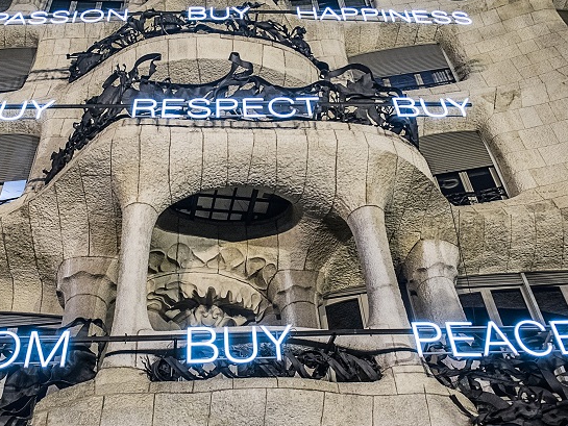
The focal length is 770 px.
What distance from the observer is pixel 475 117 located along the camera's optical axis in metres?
17.6

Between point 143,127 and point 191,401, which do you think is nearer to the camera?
point 191,401

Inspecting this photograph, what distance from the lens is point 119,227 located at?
515 inches

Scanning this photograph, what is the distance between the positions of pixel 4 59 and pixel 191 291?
9824 mm

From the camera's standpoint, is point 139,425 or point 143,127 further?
point 143,127

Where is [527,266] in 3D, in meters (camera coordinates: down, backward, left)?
(0.96, -14.51, -4.43)

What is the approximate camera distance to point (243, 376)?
9.91m

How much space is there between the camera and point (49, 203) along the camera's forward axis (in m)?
12.8

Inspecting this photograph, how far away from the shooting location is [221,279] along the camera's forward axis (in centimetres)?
1333

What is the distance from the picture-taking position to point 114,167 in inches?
486

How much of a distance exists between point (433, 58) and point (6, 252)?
11992 mm

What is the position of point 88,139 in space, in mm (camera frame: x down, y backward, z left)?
(-1267, -12960, 3362)

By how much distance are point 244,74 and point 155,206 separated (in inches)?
130

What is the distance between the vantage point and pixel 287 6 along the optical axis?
21442 millimetres

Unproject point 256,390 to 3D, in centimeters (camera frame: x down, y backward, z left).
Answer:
(214, -944, 34)

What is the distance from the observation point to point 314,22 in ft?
65.6

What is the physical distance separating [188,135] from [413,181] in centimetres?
392

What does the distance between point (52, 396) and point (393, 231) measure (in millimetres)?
6820

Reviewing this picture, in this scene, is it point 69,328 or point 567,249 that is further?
point 567,249

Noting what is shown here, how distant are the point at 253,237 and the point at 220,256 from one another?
28.5 inches

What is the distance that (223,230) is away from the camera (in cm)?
1399
